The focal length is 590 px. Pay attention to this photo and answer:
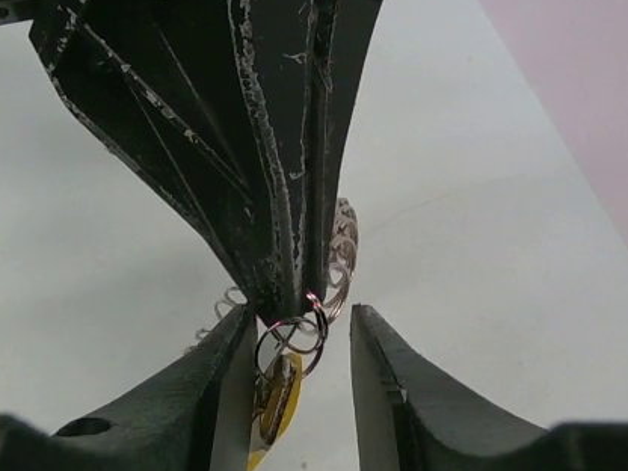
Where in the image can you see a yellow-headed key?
(277, 405)

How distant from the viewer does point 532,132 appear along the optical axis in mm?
648

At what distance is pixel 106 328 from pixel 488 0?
59.4 centimetres

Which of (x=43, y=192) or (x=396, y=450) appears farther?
(x=43, y=192)

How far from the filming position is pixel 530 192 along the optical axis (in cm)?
59.8

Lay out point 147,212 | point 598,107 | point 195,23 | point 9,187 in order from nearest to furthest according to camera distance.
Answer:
point 195,23 → point 9,187 → point 147,212 → point 598,107

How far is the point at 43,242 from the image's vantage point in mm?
352

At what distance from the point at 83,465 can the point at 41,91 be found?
16.03 inches

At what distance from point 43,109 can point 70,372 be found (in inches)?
7.01

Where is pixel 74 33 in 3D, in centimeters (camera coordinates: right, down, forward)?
(-5.0, -4.2, 12.2)

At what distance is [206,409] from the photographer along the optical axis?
8.5 cm

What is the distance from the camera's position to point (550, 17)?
25.62 inches

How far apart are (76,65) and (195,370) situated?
7.8cm

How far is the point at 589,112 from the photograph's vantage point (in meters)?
0.637

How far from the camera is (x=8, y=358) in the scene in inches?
12.42

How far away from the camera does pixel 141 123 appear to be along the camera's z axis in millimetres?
139

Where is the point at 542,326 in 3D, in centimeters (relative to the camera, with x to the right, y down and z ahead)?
(20.2, 8.1, 52.1)

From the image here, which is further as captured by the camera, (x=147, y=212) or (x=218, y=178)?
(x=147, y=212)
